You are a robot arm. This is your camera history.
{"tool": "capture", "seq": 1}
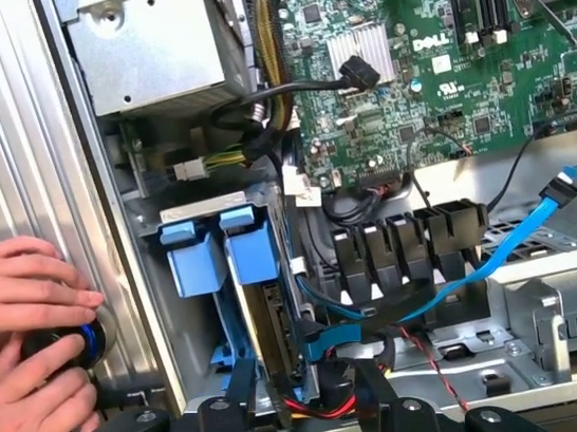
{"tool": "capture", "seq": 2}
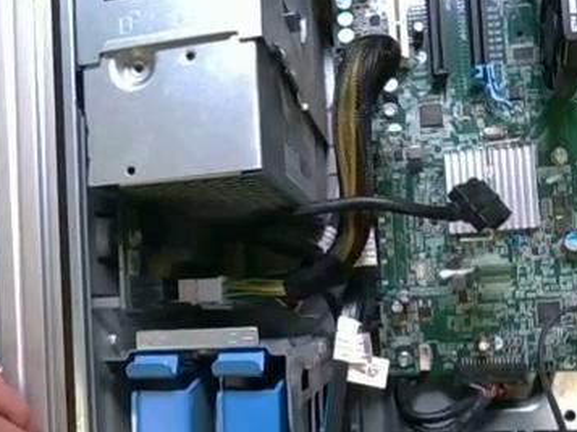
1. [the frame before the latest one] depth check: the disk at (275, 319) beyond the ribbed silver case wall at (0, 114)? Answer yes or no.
No
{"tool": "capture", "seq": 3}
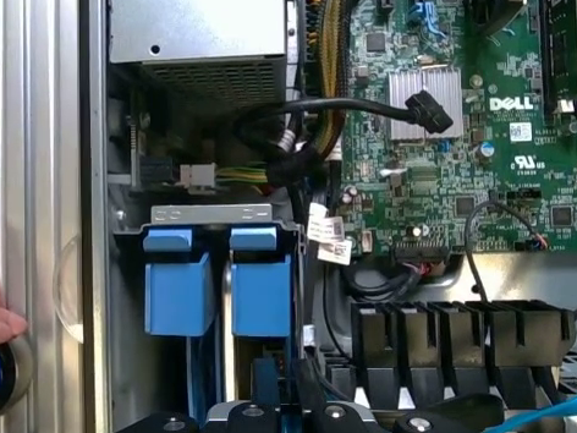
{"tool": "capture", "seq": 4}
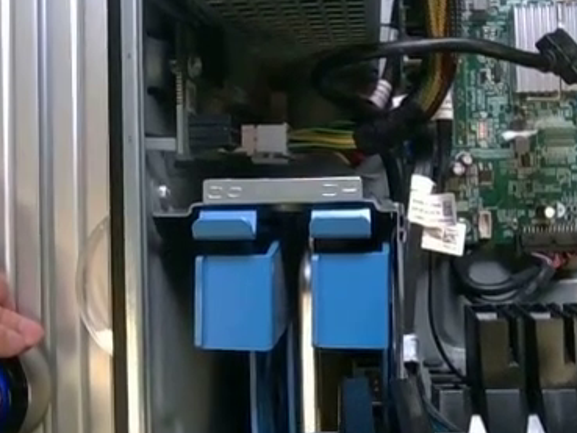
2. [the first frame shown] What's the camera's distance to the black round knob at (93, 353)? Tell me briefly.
Somewhere near 365 millimeters.
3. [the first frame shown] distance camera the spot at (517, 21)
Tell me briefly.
Maybe 316 millimeters.
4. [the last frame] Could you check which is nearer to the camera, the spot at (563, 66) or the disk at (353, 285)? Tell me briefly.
The disk at (353, 285), by the look of it.
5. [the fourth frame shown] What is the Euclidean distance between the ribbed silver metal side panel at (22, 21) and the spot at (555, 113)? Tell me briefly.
Looks like 295 millimeters.
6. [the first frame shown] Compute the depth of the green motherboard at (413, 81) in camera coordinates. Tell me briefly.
Looks like 323 millimeters.
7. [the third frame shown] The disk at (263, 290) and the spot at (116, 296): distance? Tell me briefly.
55 millimeters or so.
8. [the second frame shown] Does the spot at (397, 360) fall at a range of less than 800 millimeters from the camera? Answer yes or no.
Yes
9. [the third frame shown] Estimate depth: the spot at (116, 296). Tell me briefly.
It's about 176 millimeters away.
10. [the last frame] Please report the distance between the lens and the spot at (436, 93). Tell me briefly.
The camera is 226 millimeters from the spot at (436, 93).
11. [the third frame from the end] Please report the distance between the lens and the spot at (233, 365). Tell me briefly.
It's roughly 208 millimeters from the lens.
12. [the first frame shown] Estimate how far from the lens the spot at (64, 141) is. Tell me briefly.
It's about 362 millimeters away.
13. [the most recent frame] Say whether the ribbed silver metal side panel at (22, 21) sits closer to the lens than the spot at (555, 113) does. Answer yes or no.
No
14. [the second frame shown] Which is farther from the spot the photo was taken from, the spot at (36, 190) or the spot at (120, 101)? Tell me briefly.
That would be the spot at (36, 190).
